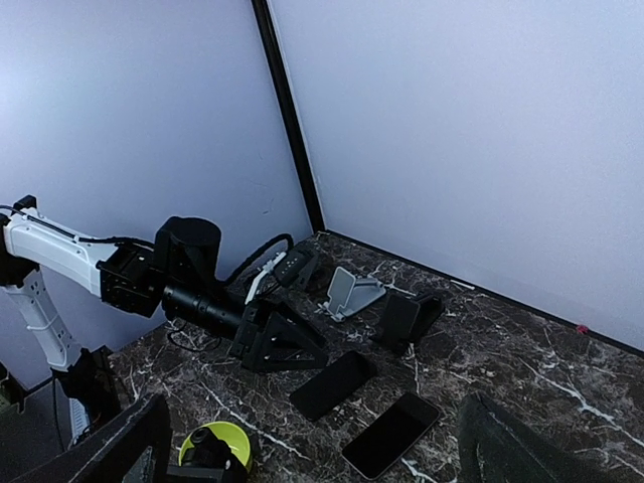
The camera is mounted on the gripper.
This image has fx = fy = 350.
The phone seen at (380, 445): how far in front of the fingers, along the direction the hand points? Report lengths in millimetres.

197 millimetres

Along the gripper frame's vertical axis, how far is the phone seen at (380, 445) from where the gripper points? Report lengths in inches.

down: 13.9 inches

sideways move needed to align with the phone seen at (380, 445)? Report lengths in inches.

right: 3.8 inches

